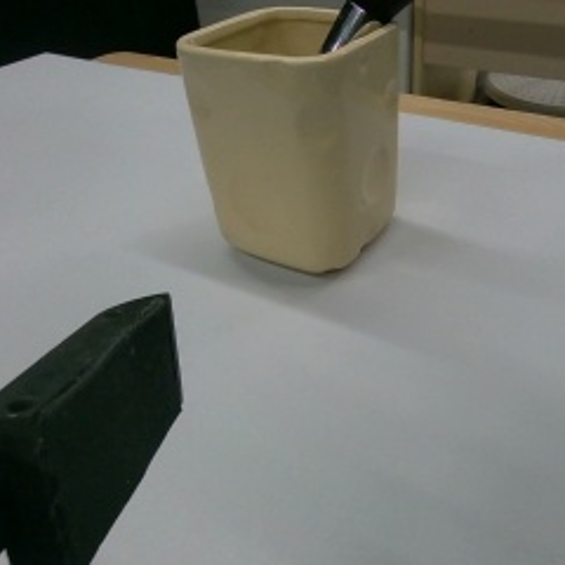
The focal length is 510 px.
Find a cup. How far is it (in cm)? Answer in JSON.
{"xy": [293, 130], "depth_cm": 20.7}
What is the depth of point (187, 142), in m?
0.40
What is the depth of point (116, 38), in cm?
145.6
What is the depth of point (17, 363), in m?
0.23
